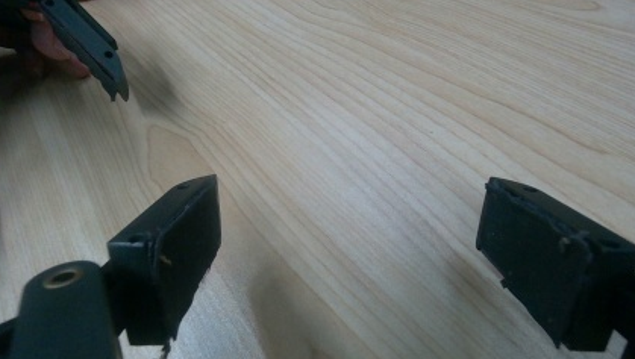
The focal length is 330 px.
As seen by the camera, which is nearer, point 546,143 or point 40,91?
point 546,143

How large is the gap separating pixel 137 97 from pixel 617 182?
21.7 cm

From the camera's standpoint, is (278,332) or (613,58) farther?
(613,58)

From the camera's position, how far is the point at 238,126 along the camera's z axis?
155 millimetres

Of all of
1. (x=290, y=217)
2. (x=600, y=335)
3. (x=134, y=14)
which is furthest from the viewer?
(x=134, y=14)

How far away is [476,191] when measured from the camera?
0.403 ft

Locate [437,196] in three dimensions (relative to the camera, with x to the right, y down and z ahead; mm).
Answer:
(45, 6, 123)

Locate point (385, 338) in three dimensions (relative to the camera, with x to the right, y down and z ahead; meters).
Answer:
(0.020, 0.048, 0.098)

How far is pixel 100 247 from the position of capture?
0.412 feet

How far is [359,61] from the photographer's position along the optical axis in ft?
0.567

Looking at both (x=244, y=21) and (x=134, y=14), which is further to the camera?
(x=134, y=14)

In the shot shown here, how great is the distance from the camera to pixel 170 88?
0.578 feet

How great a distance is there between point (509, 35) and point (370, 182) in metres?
0.119

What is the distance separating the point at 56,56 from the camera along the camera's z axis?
16.8 centimetres

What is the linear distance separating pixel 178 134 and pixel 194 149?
0.048ft

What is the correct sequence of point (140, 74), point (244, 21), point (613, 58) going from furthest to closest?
point (244, 21)
point (140, 74)
point (613, 58)

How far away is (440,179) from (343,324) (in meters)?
0.065

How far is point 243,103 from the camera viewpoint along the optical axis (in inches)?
6.44

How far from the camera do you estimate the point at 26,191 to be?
14.6cm

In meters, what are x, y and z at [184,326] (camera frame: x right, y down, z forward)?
(-0.043, 0.048, 0.107)

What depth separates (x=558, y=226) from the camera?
6.6cm

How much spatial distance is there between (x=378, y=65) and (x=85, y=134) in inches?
5.97

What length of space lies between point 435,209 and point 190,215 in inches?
3.39
